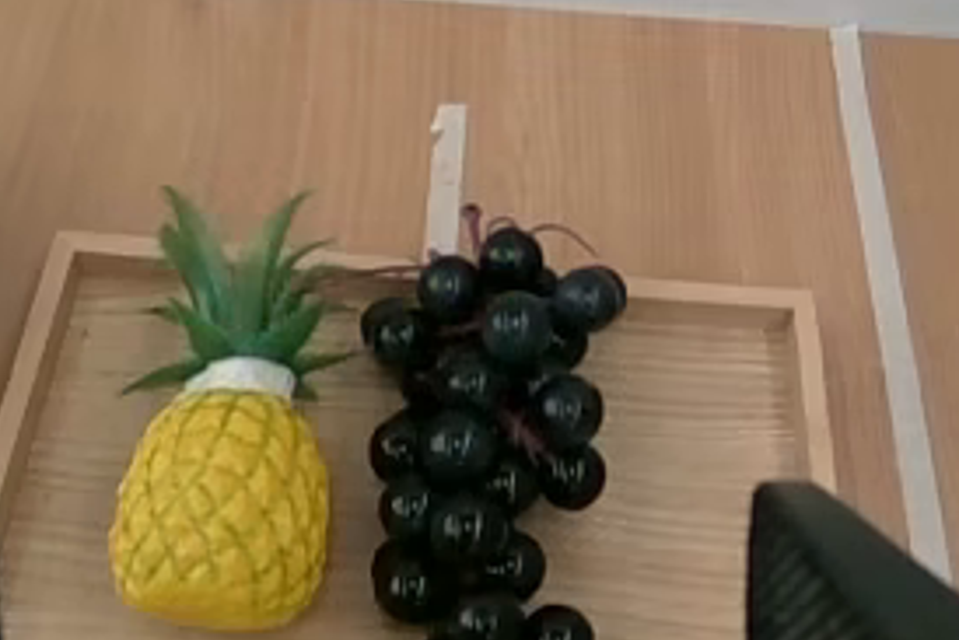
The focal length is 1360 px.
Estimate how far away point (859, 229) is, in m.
0.514
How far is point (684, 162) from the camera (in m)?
0.528
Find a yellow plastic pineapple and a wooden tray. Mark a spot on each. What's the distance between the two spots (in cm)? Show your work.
Yellow plastic pineapple: pixel (222, 498), depth ≈ 36.1 cm
Wooden tray: pixel (712, 382), depth ≈ 45.9 cm
Offset in the image plane ≈ 14.4 cm
Depth offset = 45.9 - 36.1 = 9.8 cm
Total distance = √(offset in the image plane² + depth offset²) = √(14.4² + 9.8²) = 17.4 cm
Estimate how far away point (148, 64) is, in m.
0.541
